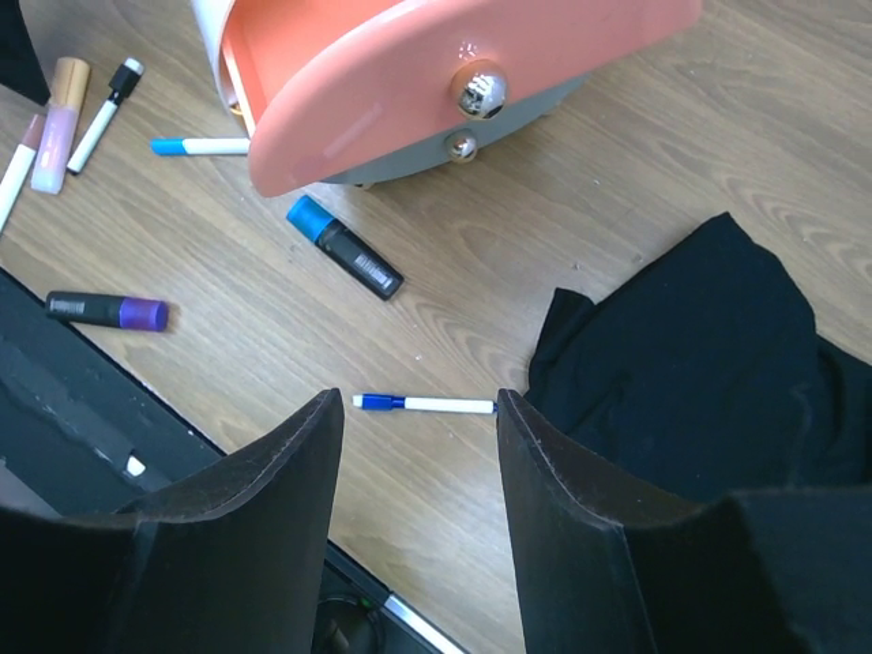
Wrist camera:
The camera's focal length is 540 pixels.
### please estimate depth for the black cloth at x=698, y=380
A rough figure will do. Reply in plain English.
I'd say 38 centimeters.

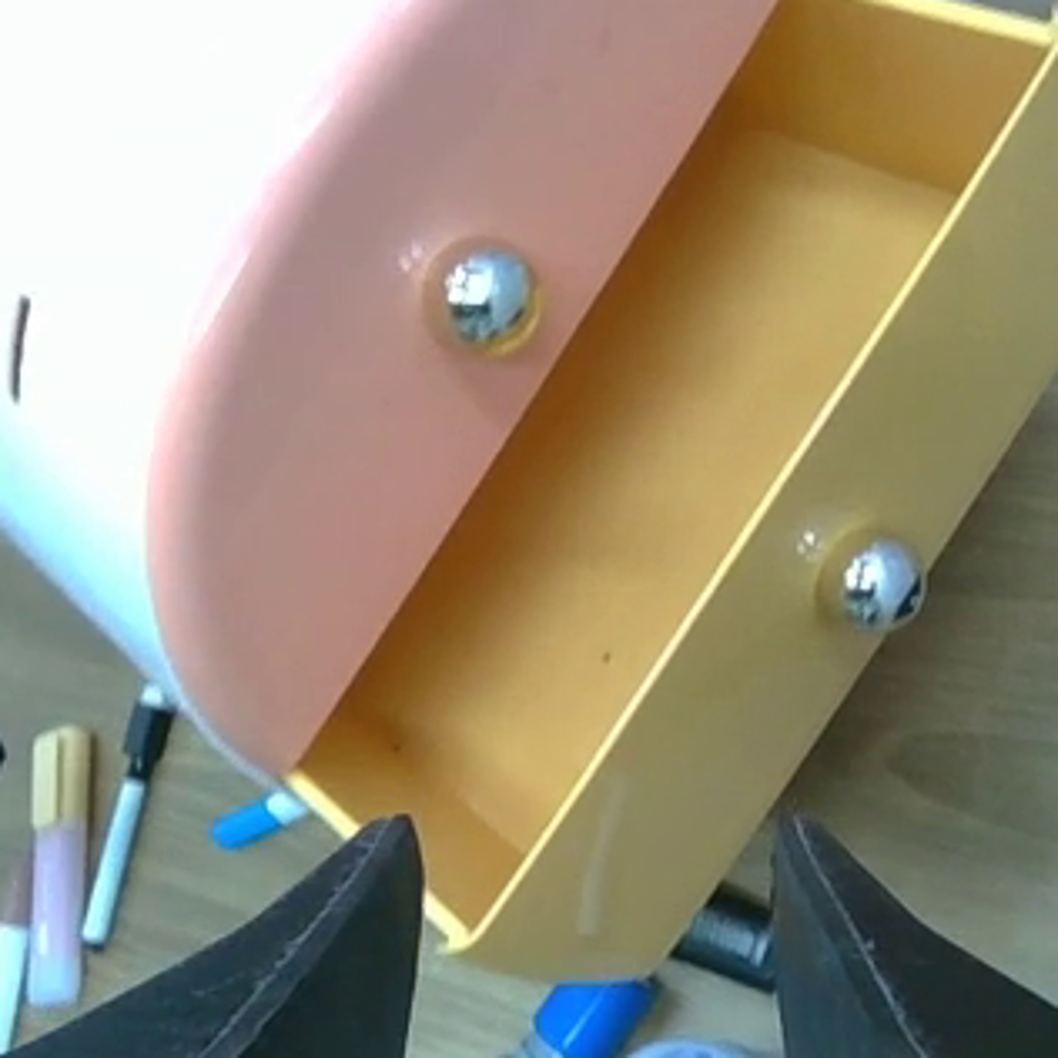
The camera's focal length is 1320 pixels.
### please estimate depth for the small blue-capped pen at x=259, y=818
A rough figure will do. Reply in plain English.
I'd say 51 centimeters.

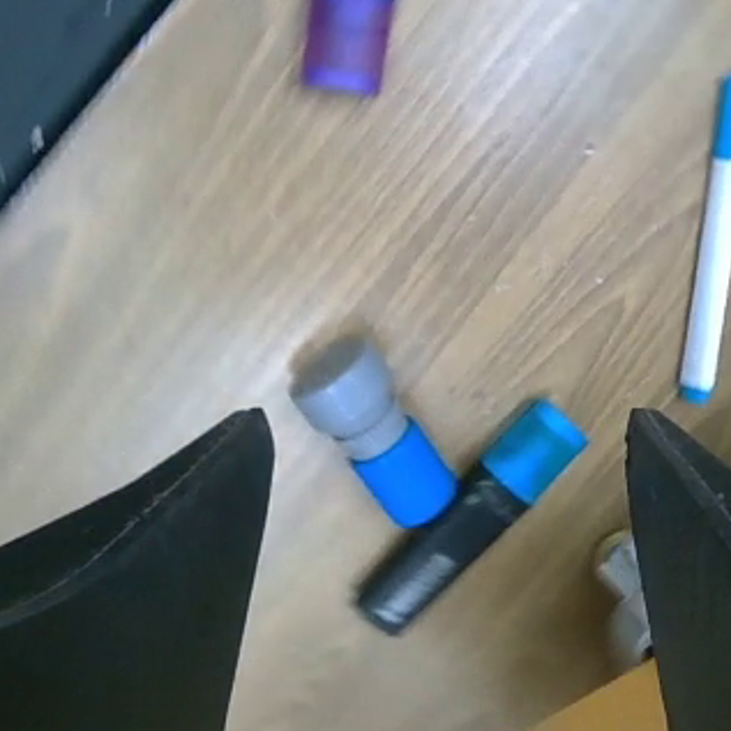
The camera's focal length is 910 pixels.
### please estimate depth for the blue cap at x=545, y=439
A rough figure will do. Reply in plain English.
I'd say 33 centimeters.

